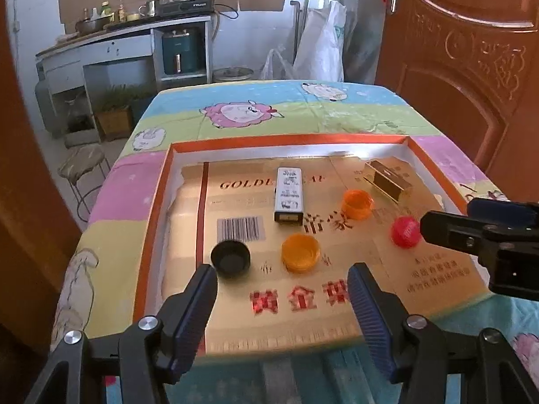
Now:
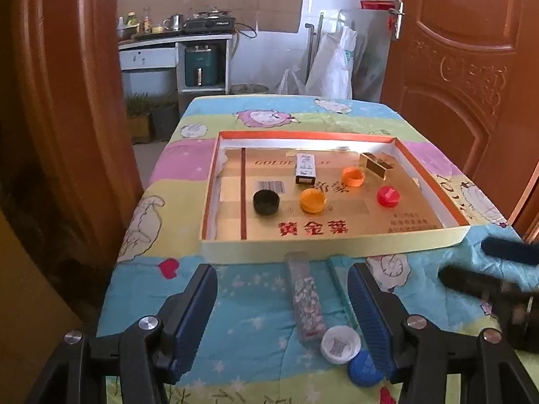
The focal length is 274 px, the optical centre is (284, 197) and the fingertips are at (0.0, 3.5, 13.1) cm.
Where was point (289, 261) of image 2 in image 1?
[264, 365]
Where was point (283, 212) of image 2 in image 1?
[257, 273]
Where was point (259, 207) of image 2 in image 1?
[223, 265]
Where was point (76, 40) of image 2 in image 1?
out of view
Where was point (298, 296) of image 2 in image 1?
out of view
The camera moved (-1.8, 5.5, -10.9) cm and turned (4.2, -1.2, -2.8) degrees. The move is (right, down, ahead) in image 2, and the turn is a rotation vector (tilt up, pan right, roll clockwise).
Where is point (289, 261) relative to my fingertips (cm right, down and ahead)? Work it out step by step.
In image 1: (264, 365)
Lens distortion: too large to triangulate
Depth by eye ≈ 23.7 cm
Right of the camera = (x - centre x) * depth / focal length = (289 - 284) * 23.7 / 274 = 0.4 cm
Down from the camera = (y - centre y) * depth / focal length = (261 - 197) * 23.7 / 274 = 5.5 cm
From the fingertips = (right, down, depth) - fingertips = (0.4, 5.5, 23.7) - (0.0, 3.5, 13.1) = (0.4, 2.0, 10.6) cm
Would the fingertips close on that exact spot? no
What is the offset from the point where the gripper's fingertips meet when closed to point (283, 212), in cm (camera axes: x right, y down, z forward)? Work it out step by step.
In image 1: (257, 273)
Lens distortion: small
With the camera's turn undone = (257, 273) rotated by (-4.2, 1.2, 2.8) degrees = (258, 294)
Disparity in y = 294 - 212 = 82 px
Pixels from centre = 294 - 197 = 97 px
Depth = (focal length * move down - pixels from centre * move ahead) / disparity = (274 * 5.5 - 97 * (-10.9)) / 82 = (1507 - (-1057.3)) / 82 = 2564.3 / 82 = 31.3 cm
Right of the camera = (x - centre x) * depth / focal length = (283 - 284) * 31.3 / 274 = -0.1 cm
Down from the camera = (y - centre y) * depth / focal length = (212 - 197) * 31.3 / 274 = 1.7 cm
From the fingertips = (right, down, depth) - fingertips = (-0.1, 1.7, 31.3) - (0.0, 3.5, 13.1) = (-0.1, -1.8, 18.2) cm
Would the fingertips close on that exact spot? no
